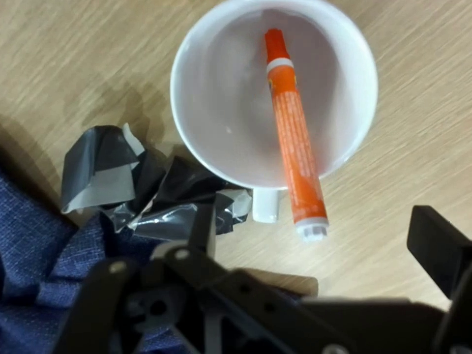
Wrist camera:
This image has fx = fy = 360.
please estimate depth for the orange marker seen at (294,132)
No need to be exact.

Close to 16 cm.

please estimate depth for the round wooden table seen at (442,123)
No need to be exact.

Close to 26 cm.

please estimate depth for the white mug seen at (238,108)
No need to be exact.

Close to 20 cm.

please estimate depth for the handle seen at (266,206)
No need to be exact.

Close to 19 cm.

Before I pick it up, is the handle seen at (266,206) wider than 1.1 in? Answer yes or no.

No.

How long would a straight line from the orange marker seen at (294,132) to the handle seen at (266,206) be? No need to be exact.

Looks like 5 cm.

